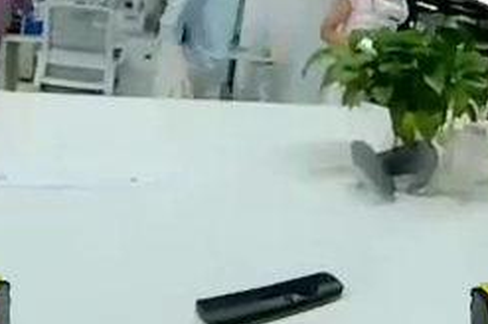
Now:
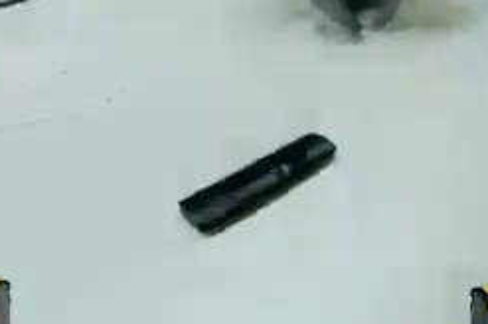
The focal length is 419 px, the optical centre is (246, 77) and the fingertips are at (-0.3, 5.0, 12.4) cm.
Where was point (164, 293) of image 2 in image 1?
out of view
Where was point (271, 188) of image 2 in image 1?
[280, 309]
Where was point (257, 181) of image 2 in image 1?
[268, 300]
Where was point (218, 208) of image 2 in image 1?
[230, 313]
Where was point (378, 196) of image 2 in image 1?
out of view
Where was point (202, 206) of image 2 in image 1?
[216, 308]
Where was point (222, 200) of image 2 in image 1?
[235, 308]
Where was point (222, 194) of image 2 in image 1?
[236, 303]
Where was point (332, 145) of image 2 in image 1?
[341, 285]
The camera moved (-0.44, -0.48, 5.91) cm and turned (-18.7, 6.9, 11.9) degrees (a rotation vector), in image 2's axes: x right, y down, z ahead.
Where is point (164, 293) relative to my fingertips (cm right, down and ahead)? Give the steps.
Same point in image 1: out of view, so can't triangulate
Estimated depth ≈ 25.0 cm
Right of the camera ≈ -5.5 cm
Down from the camera ≈ 14.5 cm
Offset = (right, down, depth) - fingertips = (-5.5, 14.5, 25.0) - (-0.3, 5.0, 12.4) = (-5.2, 9.5, 12.6) cm
Between the fingers? no
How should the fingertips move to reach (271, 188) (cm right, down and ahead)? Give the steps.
Same point in image 1: (280, 309)
Lens distortion: too large to triangulate
Estimated depth ≈ 33.0 cm
Right of the camera ≈ 2.0 cm
Down from the camera ≈ 9.0 cm
Offset = (right, down, depth) - fingertips = (2.0, 9.0, 33.0) - (-0.3, 5.0, 12.4) = (2.3, 4.0, 20.6) cm
Between the fingers? no
